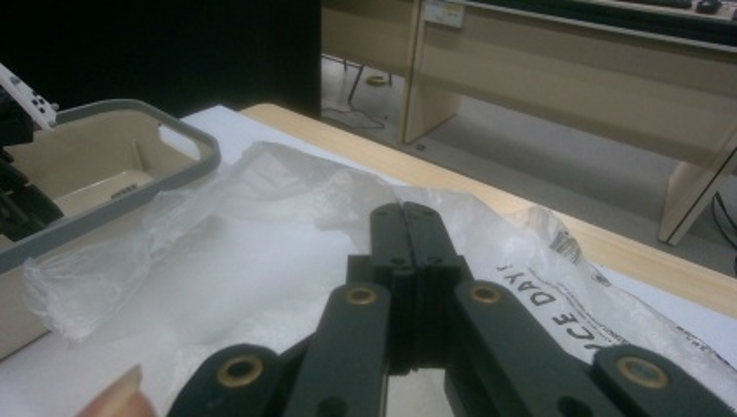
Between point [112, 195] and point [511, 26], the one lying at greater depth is point [511, 26].
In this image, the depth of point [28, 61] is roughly 0.78m.
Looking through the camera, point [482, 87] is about 1.62m away.
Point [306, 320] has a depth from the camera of 0.31m.
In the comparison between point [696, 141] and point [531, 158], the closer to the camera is point [696, 141].
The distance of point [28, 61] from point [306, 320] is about 0.90m.
